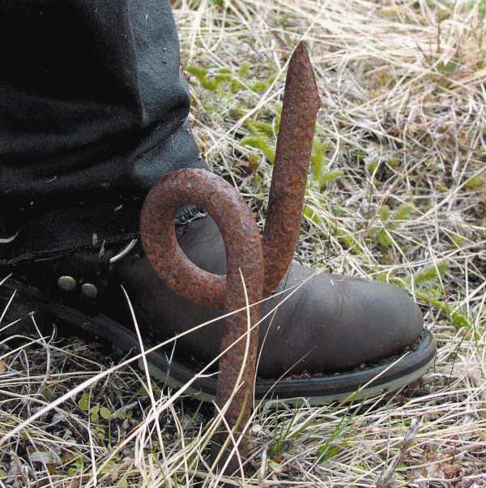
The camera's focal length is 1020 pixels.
Longest side of the rusty metal loop at (240, 234) — how long in meters?

0.26m.

the rusty metal loop at (240, 234), width
Answer in meters.

0.09m.

Checking: how far is the boot sole at (313, 386) from my camera right now in meters?

0.70m.

